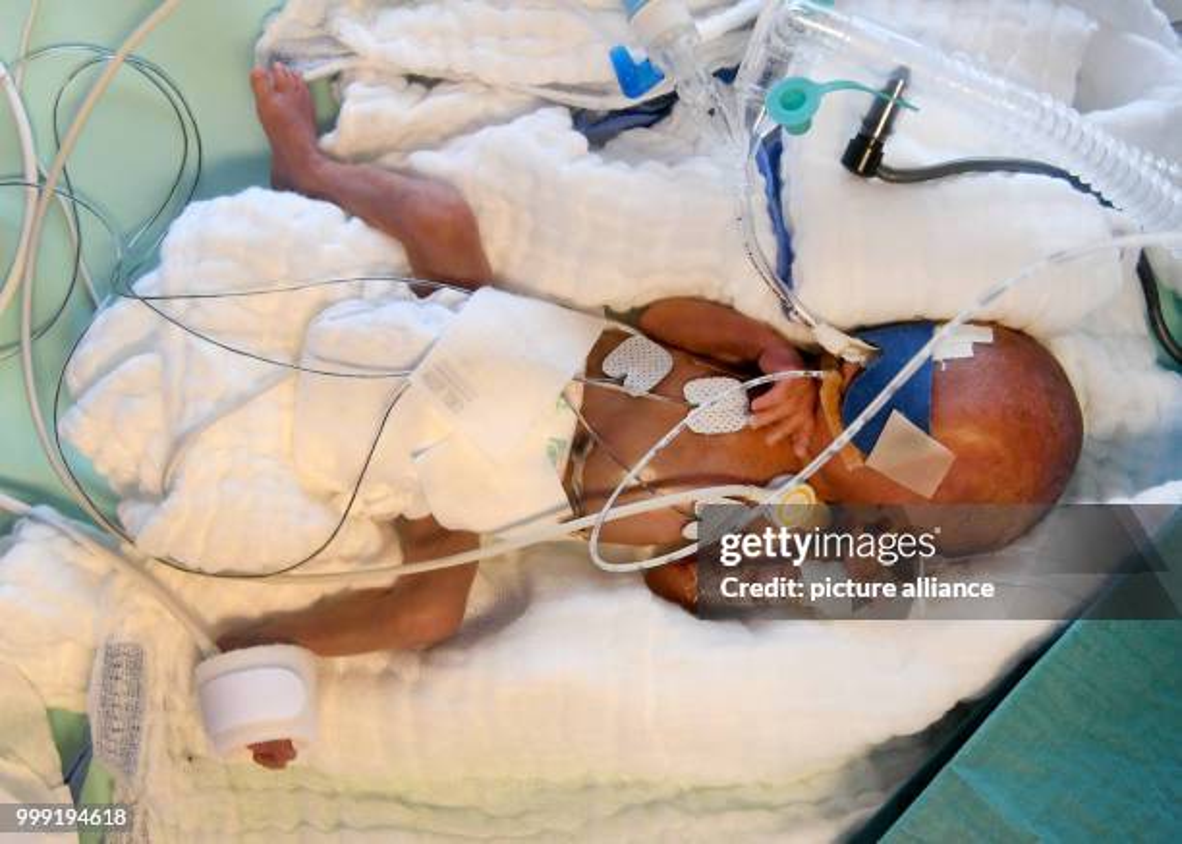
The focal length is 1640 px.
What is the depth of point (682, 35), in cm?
49.3
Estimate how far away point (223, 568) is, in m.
0.54
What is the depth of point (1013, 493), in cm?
50.6
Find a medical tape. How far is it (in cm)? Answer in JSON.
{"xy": [910, 456], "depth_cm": 50.6}
